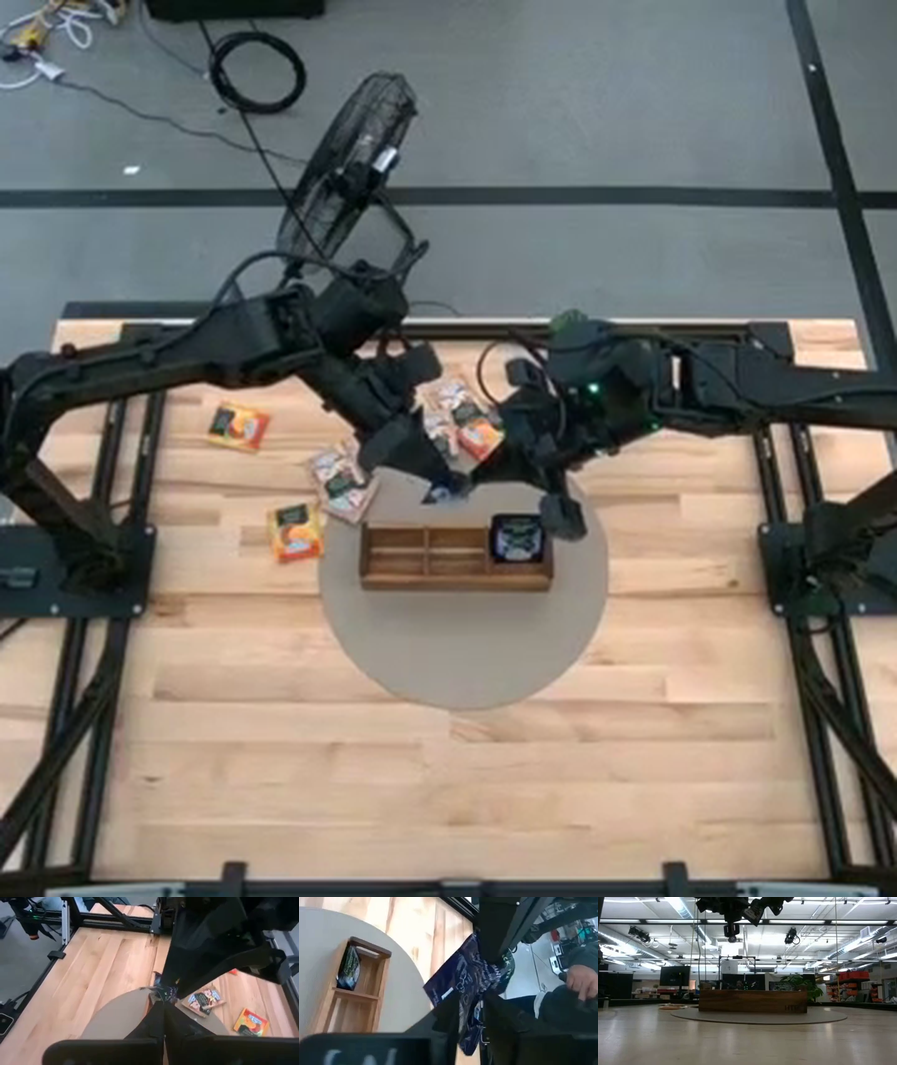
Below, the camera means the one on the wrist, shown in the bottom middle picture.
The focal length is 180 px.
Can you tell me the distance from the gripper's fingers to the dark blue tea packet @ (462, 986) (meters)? 0.019 m away.
